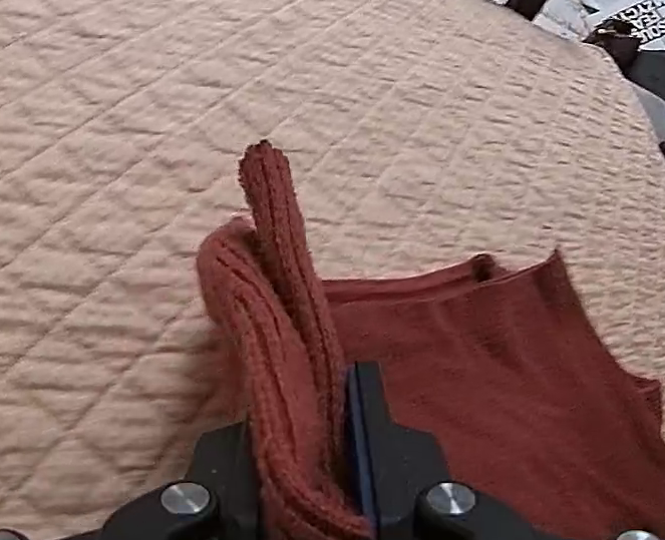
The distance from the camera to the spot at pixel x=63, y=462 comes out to 0.18 m.
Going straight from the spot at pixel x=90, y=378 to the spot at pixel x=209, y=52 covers 0.19 m.
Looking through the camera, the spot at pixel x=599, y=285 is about 0.41 m away.
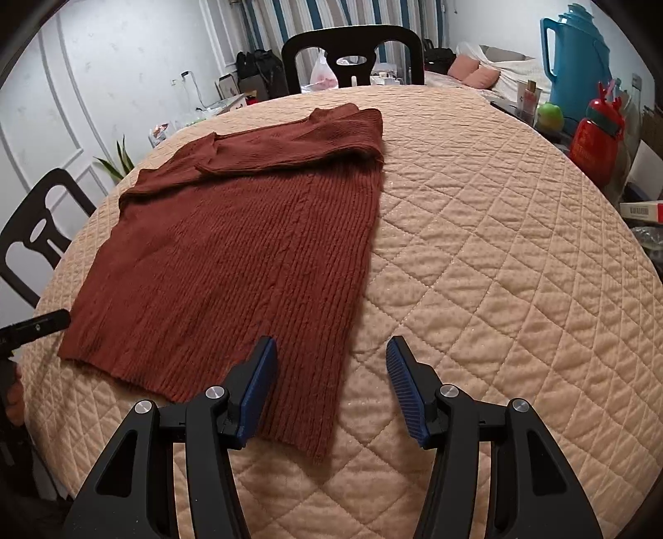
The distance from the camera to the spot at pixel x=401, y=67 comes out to 2.58 m.
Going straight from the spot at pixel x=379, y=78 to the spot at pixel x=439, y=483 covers 2.04 m.
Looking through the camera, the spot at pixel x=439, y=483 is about 0.04 m away.
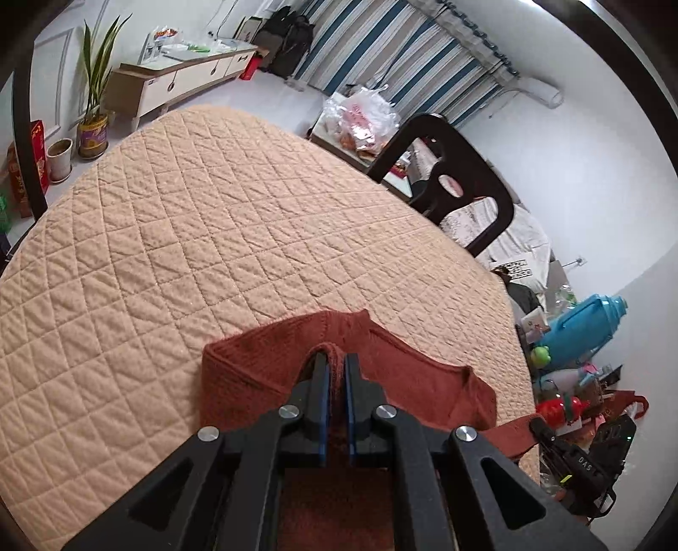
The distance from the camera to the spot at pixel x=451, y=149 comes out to 0.48 m.
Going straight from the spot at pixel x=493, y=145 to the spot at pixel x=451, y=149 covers 3.08 m.
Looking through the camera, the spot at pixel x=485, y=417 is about 0.27 m away.
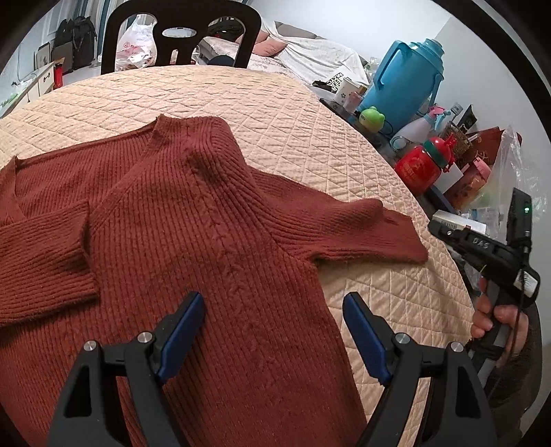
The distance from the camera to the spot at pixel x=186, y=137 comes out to 0.16 m.
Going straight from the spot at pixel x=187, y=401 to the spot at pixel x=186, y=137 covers 0.20 m.
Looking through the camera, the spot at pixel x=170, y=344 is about 0.07 m away.
